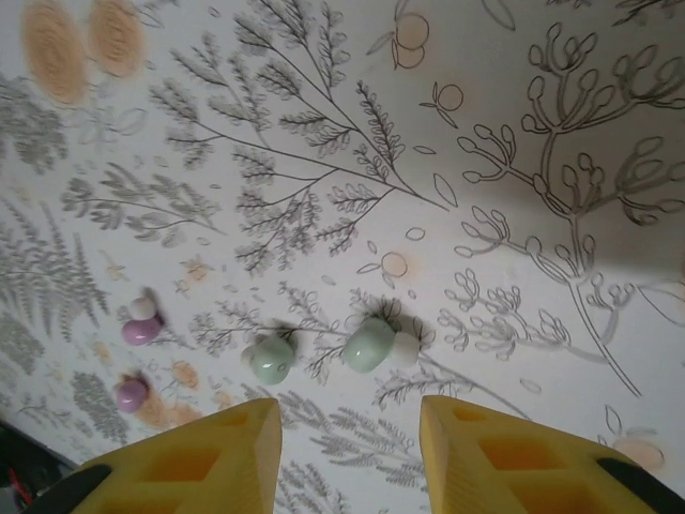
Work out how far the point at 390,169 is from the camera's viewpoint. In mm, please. Estimated at 129 mm.
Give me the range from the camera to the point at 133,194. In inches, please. Around 7.4 in.
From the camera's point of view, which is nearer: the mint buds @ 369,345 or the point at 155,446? the point at 155,446
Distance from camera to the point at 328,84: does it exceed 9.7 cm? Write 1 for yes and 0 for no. 1
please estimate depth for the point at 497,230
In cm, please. Around 12.1 cm.
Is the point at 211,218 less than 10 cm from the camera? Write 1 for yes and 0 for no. 0
